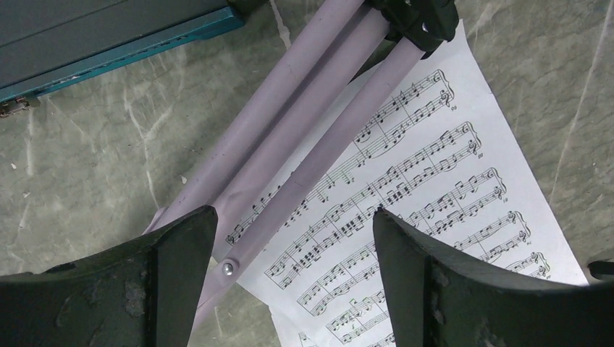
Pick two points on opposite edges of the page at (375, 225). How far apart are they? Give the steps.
Real span: about 22.5 cm
Edge pixels: (246, 288), (522, 154)
Span in pixels = sqrt((522 - 246)^2 + (288 - 154)^2) = 307 px
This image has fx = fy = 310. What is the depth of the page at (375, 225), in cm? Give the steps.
Distance = focal length * real span / span in pixels = 310 * 22.5 / 307 = 22.7 cm
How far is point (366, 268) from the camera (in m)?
0.243
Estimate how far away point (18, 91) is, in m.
0.151
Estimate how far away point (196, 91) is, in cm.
19.5
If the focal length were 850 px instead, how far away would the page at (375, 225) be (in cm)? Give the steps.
Distance = focal length * real span / span in pixels = 850 * 22.5 / 307 = 62.3 cm
